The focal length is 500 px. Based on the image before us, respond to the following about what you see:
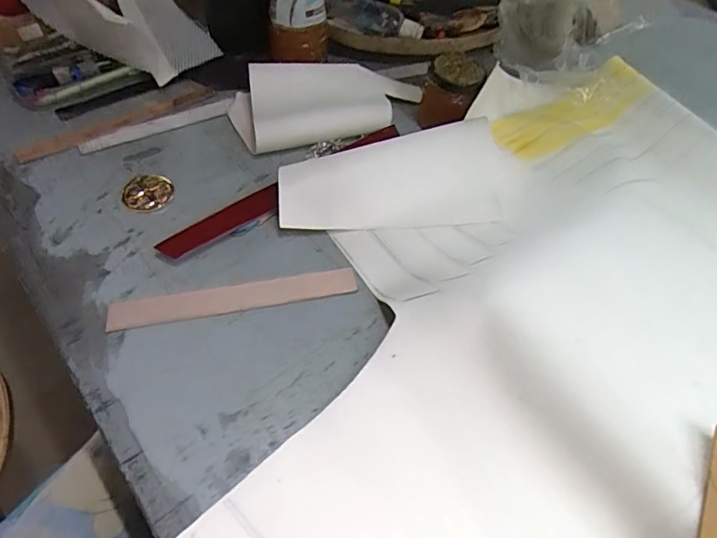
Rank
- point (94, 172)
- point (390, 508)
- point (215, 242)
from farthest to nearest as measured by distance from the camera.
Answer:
point (94, 172)
point (215, 242)
point (390, 508)

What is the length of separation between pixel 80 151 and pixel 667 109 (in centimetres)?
61.2

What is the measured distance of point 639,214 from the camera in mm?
425

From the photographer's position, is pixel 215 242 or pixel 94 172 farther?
pixel 94 172

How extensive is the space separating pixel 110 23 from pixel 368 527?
52.8cm

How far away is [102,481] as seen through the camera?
1.492 ft

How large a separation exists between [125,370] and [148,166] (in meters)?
0.220

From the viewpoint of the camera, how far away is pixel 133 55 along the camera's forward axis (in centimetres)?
57.7

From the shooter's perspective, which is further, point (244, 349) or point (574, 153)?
point (574, 153)

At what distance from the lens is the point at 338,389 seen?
359 mm

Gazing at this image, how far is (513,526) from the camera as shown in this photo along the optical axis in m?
0.311

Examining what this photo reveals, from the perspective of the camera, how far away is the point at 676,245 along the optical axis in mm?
403

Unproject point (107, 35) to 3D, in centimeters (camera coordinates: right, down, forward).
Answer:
(-27.3, -25.4, 54.9)

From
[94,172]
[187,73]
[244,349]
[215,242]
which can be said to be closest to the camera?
[244,349]

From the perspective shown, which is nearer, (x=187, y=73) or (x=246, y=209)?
(x=246, y=209)

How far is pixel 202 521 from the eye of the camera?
306 millimetres

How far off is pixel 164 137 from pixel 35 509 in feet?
1.219

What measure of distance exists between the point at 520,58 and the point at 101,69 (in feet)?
1.541

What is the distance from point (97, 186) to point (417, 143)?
11.91 inches

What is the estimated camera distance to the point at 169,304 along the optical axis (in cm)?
40.0

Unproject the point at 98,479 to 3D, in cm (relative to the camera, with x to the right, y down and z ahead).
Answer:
(-23.5, 19.0, 45.7)

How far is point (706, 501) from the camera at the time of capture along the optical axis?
0.281 metres

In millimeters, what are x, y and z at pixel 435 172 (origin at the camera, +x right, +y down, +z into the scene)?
(71, -88, 464)
